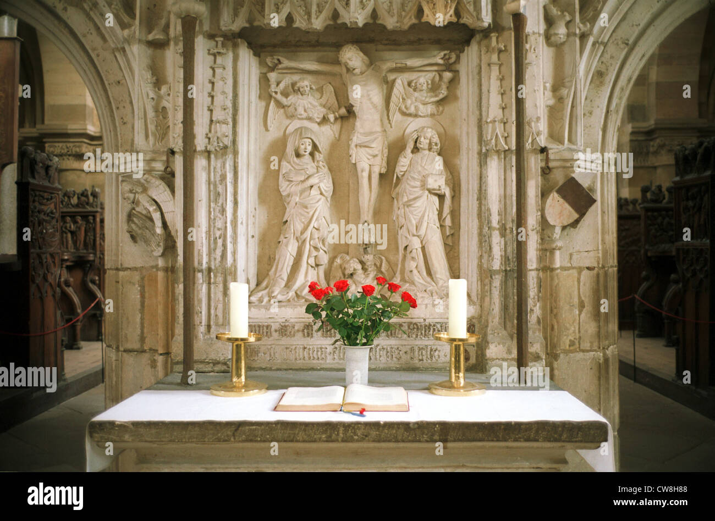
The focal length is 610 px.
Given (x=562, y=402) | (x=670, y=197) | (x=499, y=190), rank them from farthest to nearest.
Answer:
(x=670, y=197) > (x=499, y=190) > (x=562, y=402)

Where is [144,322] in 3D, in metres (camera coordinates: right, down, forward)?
(-1.60, 0.47, 4.60)

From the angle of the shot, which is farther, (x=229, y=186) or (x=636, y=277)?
(x=636, y=277)

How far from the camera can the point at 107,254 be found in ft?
15.4

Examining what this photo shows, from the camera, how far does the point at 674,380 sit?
714cm

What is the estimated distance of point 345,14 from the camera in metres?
4.16

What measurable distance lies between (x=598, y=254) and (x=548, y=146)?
34.8 inches

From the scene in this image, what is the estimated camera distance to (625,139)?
40.6 ft

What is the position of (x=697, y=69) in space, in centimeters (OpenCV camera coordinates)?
(624, -351, 1123)

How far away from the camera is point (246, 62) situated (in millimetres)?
4465

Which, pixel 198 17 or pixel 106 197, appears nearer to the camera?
pixel 198 17

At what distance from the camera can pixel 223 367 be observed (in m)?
4.25

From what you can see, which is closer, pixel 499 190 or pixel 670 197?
pixel 499 190

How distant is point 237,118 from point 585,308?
2.90 m

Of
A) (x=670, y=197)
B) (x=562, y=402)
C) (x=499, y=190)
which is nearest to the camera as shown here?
(x=562, y=402)

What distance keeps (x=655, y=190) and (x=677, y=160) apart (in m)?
3.25

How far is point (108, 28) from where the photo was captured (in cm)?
452

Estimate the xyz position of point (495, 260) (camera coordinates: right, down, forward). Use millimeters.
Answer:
(954, 2, 4230)

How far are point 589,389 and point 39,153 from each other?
6.06 meters

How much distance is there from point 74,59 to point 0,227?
267 cm

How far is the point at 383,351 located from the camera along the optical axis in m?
4.30

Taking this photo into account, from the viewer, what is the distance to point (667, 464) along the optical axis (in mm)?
5078

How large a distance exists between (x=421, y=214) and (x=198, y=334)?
1.79m
